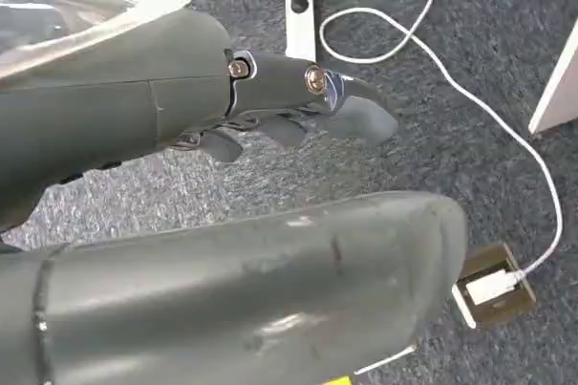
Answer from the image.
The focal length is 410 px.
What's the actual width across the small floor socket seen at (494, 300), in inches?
Roughly 4 in.
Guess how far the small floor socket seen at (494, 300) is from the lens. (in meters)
Looks like 0.69 m.
